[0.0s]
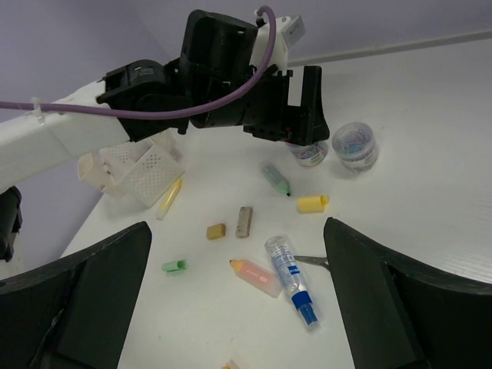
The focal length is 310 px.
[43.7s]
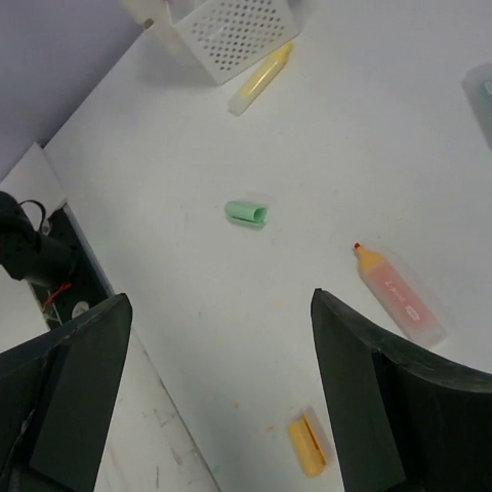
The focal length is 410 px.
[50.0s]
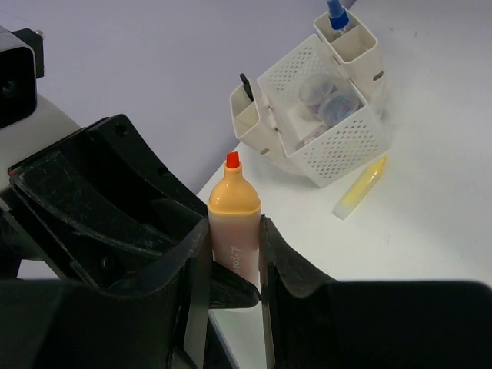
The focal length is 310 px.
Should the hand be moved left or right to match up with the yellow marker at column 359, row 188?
right
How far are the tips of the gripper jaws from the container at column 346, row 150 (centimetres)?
30.6 cm
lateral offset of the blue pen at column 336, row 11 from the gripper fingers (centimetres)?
right: 11.9 cm
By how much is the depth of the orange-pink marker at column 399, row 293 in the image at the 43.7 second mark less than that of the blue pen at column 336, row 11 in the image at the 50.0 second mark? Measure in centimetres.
5.9 cm
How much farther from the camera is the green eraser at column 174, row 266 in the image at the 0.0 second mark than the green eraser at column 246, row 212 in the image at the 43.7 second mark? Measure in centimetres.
12.0 cm
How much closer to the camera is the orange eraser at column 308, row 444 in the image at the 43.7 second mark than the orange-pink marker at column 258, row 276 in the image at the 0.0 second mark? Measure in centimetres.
13.1 cm
